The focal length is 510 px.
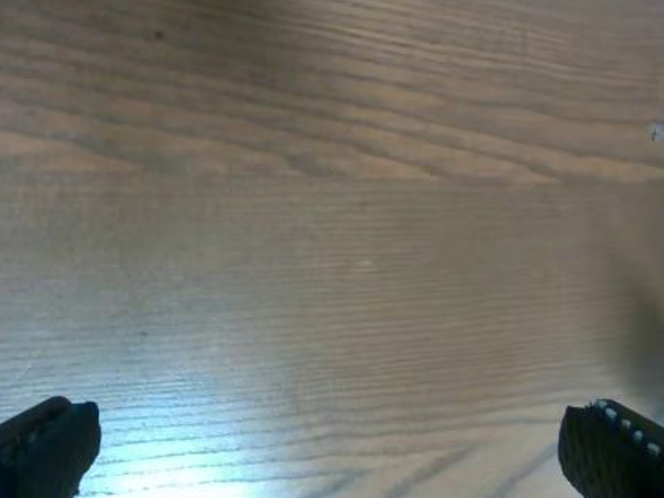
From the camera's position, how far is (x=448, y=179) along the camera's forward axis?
33.7 centimetres

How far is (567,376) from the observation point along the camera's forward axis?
374 mm

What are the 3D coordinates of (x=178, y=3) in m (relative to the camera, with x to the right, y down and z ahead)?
(-0.083, -0.133, 0.275)

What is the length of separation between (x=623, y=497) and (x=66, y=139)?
26.7cm

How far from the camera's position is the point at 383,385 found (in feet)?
1.043

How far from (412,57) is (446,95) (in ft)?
0.111

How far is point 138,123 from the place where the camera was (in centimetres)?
26.7

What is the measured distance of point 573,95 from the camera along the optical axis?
378 millimetres

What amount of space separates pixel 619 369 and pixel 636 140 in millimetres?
181

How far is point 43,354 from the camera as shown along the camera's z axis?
0.249m

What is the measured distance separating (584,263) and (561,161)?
7.8cm

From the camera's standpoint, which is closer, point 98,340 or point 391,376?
point 98,340

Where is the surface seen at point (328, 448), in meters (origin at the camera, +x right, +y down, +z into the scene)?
(-0.002, 0.119, 0.304)

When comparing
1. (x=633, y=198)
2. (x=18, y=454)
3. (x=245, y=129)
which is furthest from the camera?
(x=633, y=198)

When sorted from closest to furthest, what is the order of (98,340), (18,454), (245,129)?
(18,454), (98,340), (245,129)

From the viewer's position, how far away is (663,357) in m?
0.411

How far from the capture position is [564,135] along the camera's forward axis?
14.75 inches

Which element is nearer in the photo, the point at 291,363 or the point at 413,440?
the point at 291,363

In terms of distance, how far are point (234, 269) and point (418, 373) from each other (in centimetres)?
13.6

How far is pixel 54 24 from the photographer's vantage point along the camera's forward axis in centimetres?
25.3

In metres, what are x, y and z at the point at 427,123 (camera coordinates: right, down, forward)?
(0.062, -0.082, 0.332)

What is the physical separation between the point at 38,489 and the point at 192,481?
0.213m

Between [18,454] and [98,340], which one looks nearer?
[18,454]
